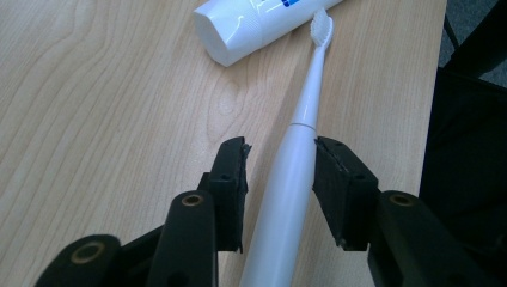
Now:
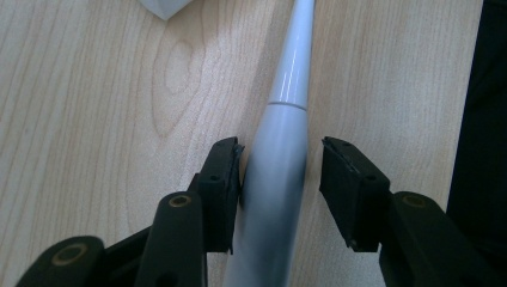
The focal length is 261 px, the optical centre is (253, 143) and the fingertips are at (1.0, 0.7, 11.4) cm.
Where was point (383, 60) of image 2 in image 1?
[369, 105]
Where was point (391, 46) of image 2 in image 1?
[374, 96]
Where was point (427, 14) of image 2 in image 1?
[399, 79]
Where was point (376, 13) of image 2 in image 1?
[364, 75]
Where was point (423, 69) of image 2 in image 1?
[397, 114]
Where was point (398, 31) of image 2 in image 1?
[379, 88]
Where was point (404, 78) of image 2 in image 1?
[384, 118]
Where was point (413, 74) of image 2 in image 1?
[389, 116]
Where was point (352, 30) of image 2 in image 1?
[348, 84]
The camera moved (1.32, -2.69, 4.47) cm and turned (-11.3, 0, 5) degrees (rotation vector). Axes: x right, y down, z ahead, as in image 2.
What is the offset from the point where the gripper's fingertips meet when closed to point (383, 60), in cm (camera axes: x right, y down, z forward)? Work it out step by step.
In image 1: (369, 105)
Lens distortion: small
Without the rotation = (369, 105) rotated by (11.3, 0, -5) degrees = (369, 39)
Parallax in y = 39 - 60 = -21 px
Pixels from centre = 39 - 143 = -104 px
Depth = (focal length * move down - pixels from centre * move ahead) / parallax = (261 * (-2.69) - (-104) * 4.47) / (-21) = (-702.09 - (-464.88)) / (-21) = -237.21 / (-21) = 11.3 cm
Right of the camera = (x - centre x) * depth / focal length = (383 - 253) * 11.3 / 261 = 5.6 cm
Down from the camera = (y - centre y) * depth / focal length = (60 - 143) * 11.3 / 261 = -3.6 cm
From the fingertips = (right, down, depth) - fingertips = (5.6, -3.6, 11.3) - (1.0, 0.7, 11.4) = (4.6, -4.3, -0.1) cm
Between the fingers? no
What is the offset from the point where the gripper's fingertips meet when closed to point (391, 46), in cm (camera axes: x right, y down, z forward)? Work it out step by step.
In image 1: (374, 96)
Lens distortion: small
Without the rotation = (374, 96) rotated by (11.3, 0, -5) degrees = (374, 29)
Parallax in x = 374 - 391 = -17 px
Pixels from centre = 374 - 253 = 121 px
Depth = (focal length * move right - pixels from centre * move ahead) / parallax = (261 * 1.32 - 121 * 4.47) / (-17) = (344.52 - 540.87) / (-17) = -196.35 / (-17) = 11.5 cm
Right of the camera = (x - centre x) * depth / focal length = (391 - 253) * 11.5 / 261 = 6.1 cm
Down from the camera = (y - centre y) * depth / focal length = (46 - 143) * 11.5 / 261 = -4.3 cm
From the fingertips = (right, down, depth) - fingertips = (6.1, -4.3, 11.5) - (1.0, 0.7, 11.4) = (5.1, -5.0, 0.1) cm
Between the fingers? no
